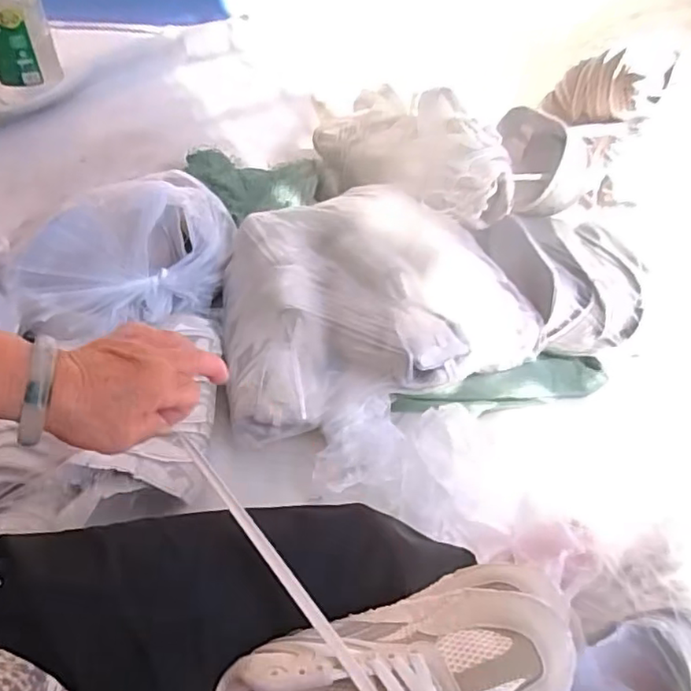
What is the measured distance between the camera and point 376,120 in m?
1.218

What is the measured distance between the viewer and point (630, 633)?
25.54 inches

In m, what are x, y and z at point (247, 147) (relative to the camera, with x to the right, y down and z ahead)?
(-0.239, -0.468, 1.482)

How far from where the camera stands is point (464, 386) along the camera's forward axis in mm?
965

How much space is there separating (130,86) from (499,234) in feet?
3.609

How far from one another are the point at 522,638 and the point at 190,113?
4.832 ft

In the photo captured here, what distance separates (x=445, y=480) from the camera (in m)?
0.725

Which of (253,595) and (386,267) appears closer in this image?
(253,595)

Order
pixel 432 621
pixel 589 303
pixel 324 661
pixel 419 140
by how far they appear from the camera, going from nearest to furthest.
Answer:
pixel 324 661
pixel 432 621
pixel 589 303
pixel 419 140

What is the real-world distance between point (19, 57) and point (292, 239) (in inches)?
40.00

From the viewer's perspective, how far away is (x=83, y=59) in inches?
67.78

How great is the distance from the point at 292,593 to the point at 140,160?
124.1 cm

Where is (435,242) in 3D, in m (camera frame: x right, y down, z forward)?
(0.133, -0.154, 0.959)

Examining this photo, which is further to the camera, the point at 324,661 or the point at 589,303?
the point at 589,303

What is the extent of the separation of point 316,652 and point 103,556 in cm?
14.7

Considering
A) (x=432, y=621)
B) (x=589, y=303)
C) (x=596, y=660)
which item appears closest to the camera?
(x=432, y=621)

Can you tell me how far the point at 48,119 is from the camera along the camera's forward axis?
59.69 inches

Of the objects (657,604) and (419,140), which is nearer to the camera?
(657,604)

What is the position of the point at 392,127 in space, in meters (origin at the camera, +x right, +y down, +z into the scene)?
(0.081, -0.396, 1.174)

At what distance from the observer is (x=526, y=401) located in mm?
1006

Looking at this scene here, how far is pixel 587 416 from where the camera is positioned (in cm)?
103.6

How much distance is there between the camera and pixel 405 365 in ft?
2.714

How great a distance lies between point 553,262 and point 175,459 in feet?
2.099
